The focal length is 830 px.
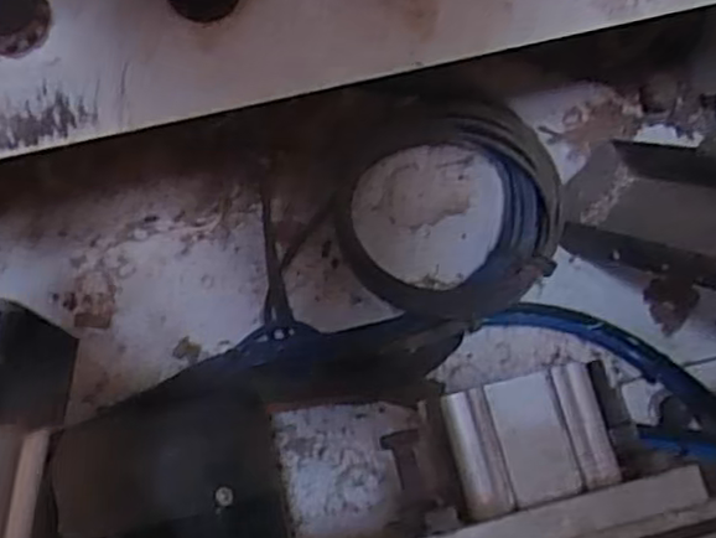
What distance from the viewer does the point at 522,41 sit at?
0.43 metres

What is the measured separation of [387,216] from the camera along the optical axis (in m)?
0.60

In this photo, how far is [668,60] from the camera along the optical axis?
2.074 ft

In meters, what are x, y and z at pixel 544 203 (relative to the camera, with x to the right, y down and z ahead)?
(0.125, -0.044, 0.573)

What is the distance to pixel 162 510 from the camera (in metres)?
0.41

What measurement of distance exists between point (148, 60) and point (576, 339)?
0.36m

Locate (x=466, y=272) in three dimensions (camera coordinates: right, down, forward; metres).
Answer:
(0.076, 0.002, 0.602)

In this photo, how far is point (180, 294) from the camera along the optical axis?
579mm

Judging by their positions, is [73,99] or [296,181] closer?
[73,99]

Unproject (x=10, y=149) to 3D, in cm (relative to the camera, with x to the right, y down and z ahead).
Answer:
(-16.9, -5.8, 38.7)

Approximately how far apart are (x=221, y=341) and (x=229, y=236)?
7.6cm

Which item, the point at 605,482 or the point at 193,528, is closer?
the point at 605,482

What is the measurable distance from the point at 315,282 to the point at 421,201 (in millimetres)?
100

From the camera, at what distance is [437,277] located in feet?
1.97

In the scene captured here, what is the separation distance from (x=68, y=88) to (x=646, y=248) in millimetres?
369

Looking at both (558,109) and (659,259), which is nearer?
(659,259)

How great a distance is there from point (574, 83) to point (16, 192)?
0.43 meters

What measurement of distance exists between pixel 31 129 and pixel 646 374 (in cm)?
42.6

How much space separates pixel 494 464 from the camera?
342 millimetres

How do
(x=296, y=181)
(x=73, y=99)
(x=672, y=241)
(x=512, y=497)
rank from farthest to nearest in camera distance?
(x=296, y=181) > (x=672, y=241) > (x=73, y=99) > (x=512, y=497)

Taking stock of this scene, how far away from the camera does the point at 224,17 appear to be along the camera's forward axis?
0.41m

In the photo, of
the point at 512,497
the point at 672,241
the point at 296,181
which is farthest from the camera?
the point at 296,181

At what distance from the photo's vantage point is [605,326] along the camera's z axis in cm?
59.2
